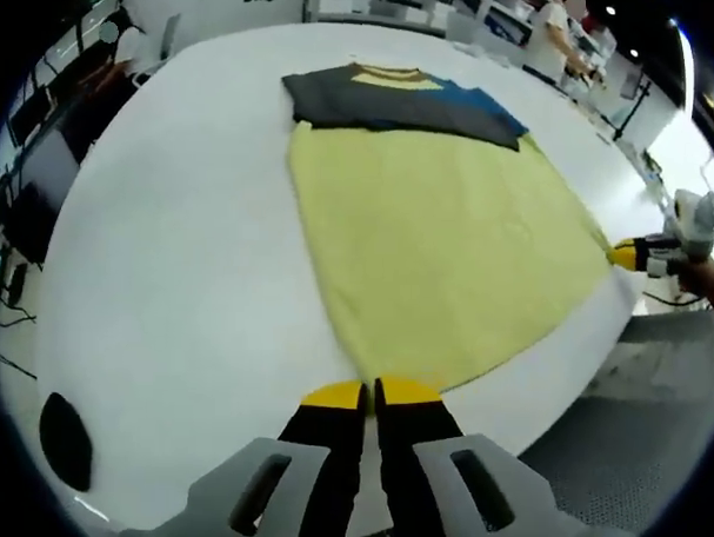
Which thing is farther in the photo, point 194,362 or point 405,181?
point 405,181

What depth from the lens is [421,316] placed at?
14.1 centimetres

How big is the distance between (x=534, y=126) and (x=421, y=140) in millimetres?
338

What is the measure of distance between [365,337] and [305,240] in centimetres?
7.0

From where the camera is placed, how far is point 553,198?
223 mm

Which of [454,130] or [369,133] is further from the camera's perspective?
[454,130]

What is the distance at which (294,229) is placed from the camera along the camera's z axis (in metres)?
0.158

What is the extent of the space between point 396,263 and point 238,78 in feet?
1.236

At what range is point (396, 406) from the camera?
0.078 meters

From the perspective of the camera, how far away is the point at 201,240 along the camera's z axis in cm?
14.5

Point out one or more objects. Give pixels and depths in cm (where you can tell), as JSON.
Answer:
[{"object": "person", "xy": [562, 31]}, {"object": "white table", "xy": [174, 278], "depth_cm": 13.1}, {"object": "striped collar", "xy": [386, 73], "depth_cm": 30.3}, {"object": "yellow garment", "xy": [445, 254], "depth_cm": 16.2}]

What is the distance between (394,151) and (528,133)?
0.865 feet

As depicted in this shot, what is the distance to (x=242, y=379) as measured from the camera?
0.113 meters

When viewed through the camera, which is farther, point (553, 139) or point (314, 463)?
point (553, 139)

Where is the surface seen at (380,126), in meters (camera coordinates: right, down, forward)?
(0.022, -0.138, 0.216)

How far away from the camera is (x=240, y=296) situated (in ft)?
0.438

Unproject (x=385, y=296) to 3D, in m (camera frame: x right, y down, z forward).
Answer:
(0.016, 0.016, 0.145)

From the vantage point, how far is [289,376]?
11.8cm
